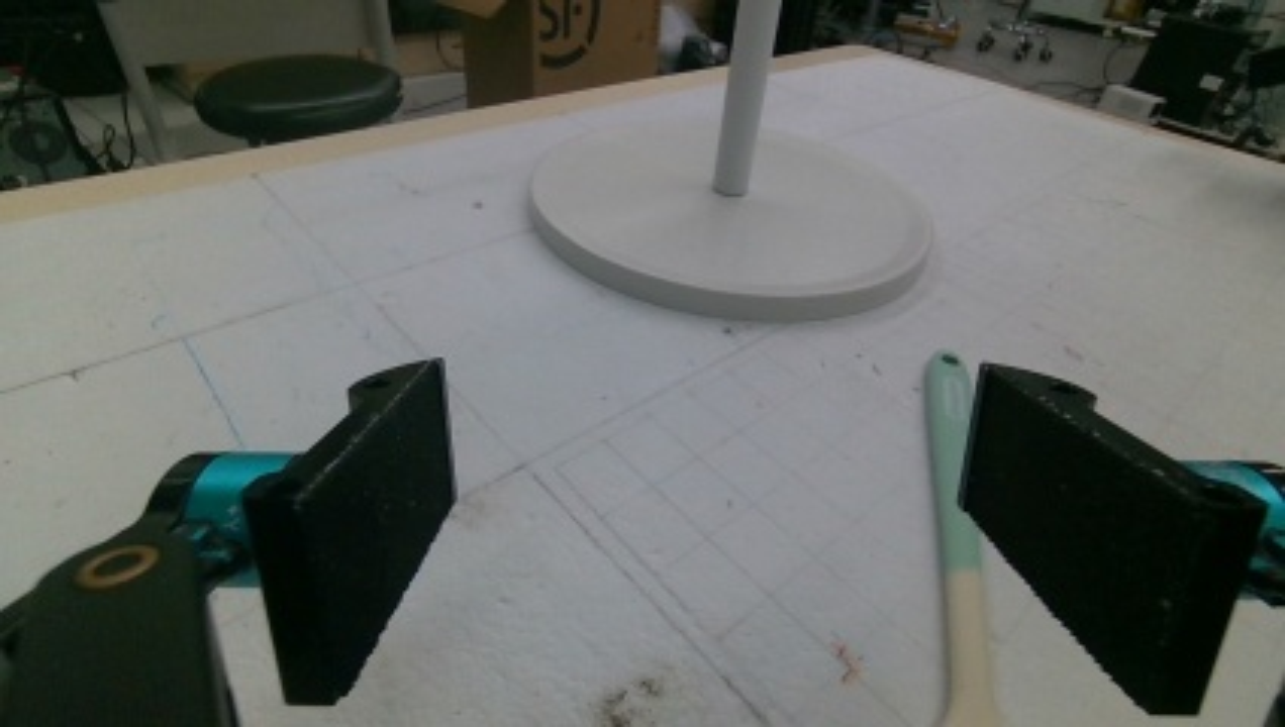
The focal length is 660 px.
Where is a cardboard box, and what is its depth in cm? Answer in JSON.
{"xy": [547, 46], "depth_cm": 166.0}
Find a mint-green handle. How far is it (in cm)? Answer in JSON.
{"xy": [947, 374], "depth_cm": 24.9}
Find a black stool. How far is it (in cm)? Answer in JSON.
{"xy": [292, 98], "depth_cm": 101.4}
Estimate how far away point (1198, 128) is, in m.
2.604
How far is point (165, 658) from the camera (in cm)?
4.9
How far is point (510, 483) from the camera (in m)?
0.195
